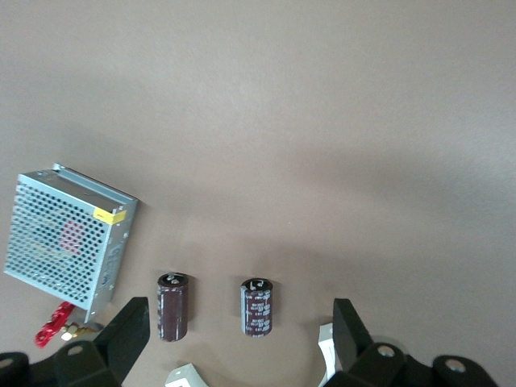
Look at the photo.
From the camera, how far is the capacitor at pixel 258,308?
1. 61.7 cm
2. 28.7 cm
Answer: 2.
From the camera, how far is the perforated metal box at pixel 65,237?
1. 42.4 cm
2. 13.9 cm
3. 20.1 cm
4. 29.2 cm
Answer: 4.
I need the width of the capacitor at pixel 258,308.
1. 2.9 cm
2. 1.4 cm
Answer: 1.
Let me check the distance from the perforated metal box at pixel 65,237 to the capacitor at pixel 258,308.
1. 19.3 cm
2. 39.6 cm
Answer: 1.
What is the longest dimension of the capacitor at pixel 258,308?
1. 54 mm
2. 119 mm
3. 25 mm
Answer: 1.
